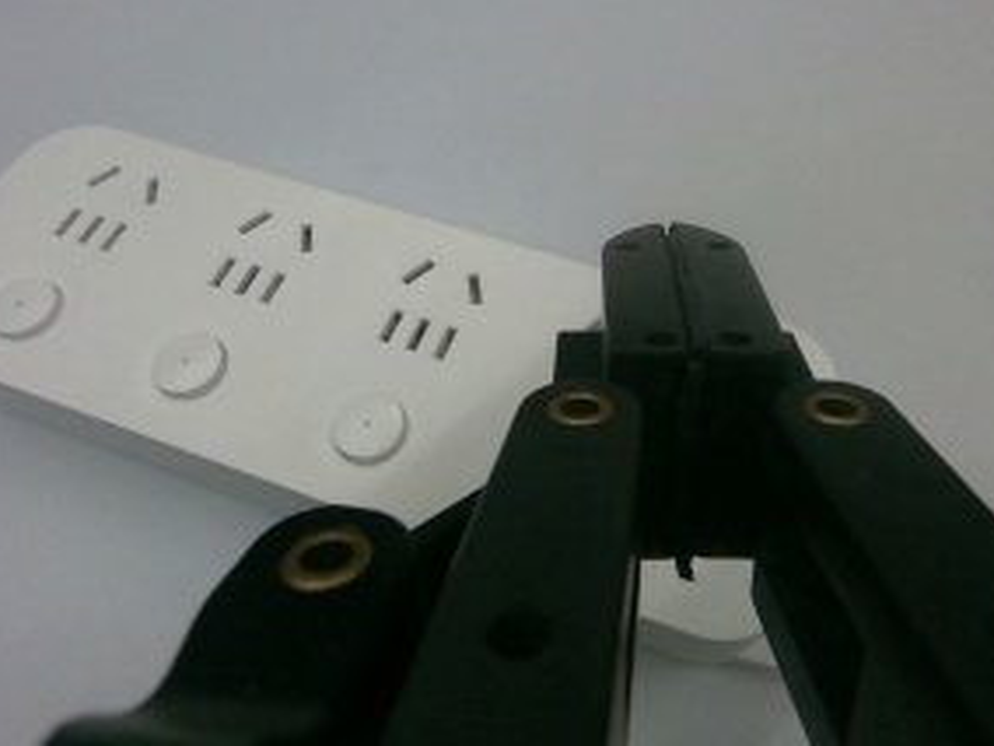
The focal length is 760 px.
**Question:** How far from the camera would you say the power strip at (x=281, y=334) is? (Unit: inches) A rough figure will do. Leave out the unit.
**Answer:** 6

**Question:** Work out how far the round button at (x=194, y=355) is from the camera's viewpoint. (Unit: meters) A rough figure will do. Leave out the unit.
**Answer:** 0.16

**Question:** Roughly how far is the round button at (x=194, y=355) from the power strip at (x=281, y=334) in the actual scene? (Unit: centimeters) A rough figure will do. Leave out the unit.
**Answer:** 2

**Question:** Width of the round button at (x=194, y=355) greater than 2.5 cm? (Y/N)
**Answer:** N

